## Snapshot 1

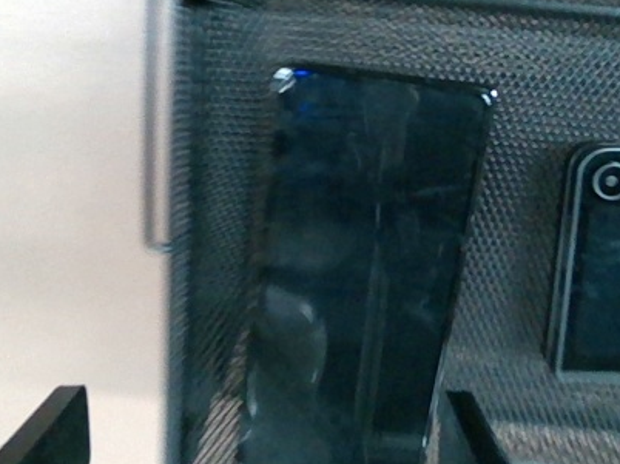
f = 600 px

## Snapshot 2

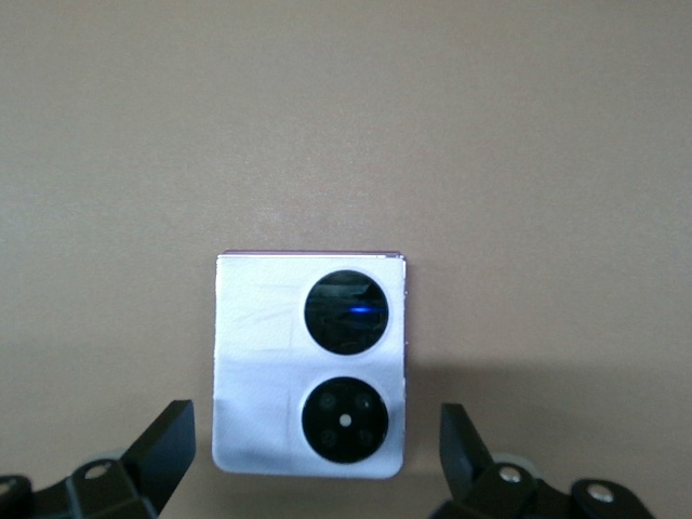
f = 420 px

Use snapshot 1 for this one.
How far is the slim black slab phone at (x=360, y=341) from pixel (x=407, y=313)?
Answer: Approx. 0.8 inches.
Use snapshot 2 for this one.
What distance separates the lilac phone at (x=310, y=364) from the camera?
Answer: Approx. 5.9 inches.
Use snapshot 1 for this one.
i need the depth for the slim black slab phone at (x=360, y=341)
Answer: Approx. 8.5 inches.
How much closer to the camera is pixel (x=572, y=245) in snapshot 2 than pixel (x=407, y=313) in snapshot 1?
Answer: 1.5 inches.
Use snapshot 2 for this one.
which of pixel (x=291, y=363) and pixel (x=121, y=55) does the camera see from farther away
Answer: Pixel (x=121, y=55).
